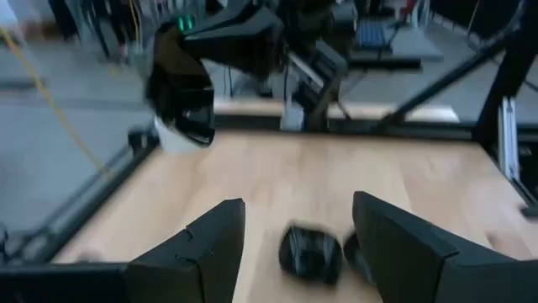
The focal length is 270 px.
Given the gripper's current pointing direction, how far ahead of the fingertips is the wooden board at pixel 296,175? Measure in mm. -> 399
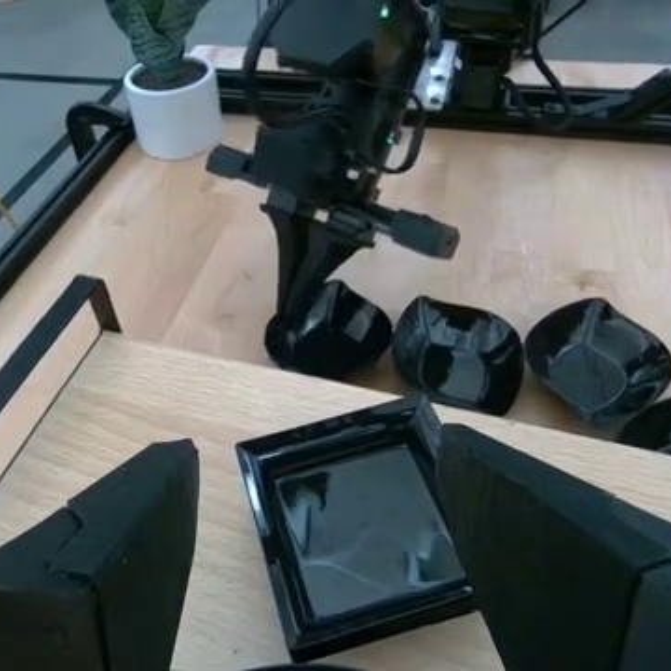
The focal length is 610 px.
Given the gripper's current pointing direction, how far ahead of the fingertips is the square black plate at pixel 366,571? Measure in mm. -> 39
